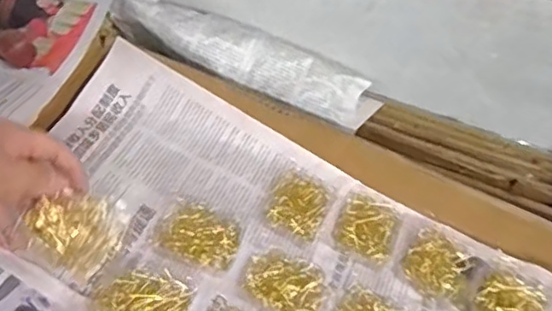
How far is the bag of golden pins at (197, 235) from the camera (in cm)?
49.7
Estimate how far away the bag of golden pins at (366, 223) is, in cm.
53.9
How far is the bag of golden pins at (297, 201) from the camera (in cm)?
53.5
